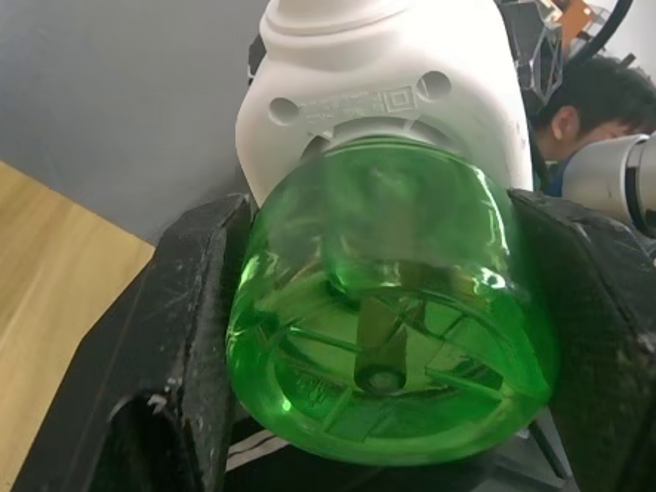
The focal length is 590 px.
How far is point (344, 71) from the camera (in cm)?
9.8
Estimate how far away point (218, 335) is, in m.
0.07
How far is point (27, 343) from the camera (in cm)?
39.4
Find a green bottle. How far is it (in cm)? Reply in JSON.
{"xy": [391, 340], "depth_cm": 7.7}
